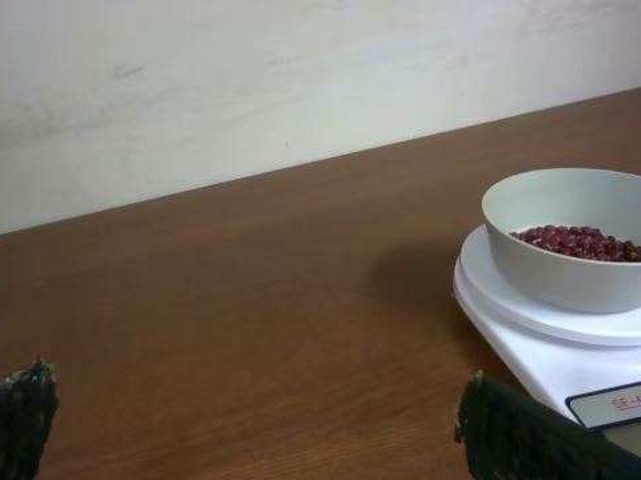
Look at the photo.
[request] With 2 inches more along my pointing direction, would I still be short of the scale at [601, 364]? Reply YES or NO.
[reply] YES
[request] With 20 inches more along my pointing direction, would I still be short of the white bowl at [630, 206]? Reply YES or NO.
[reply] NO
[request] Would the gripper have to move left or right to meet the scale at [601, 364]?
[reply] right
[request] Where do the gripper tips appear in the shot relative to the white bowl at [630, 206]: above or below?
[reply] below
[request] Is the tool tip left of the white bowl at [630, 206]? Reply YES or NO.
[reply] YES
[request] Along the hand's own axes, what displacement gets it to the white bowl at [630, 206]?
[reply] 9.9 inches right; 1.4 inches down; 8.1 inches forward
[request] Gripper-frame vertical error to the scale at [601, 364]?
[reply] 4.0 inches down
